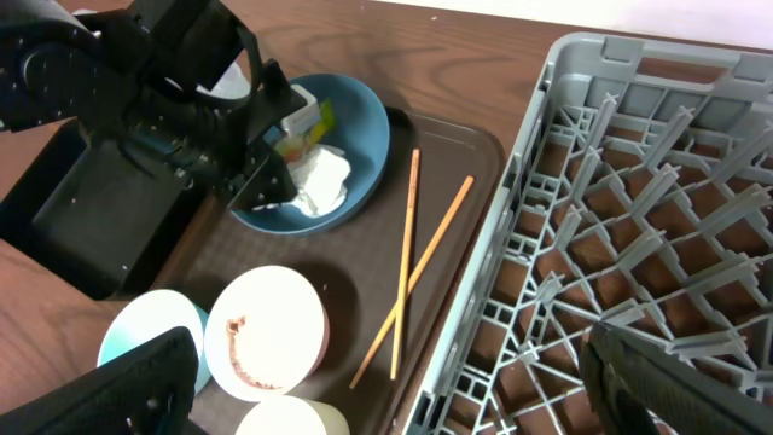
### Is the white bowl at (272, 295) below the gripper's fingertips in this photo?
No.

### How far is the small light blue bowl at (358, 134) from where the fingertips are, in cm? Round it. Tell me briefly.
Estimated at 39 cm.

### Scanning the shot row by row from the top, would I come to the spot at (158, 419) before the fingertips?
No.

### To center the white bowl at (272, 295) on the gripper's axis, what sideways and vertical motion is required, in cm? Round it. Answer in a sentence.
It's 12 cm left and 17 cm down.

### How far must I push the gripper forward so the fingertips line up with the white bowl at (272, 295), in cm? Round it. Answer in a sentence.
The white bowl at (272, 295) is 26 cm ahead.

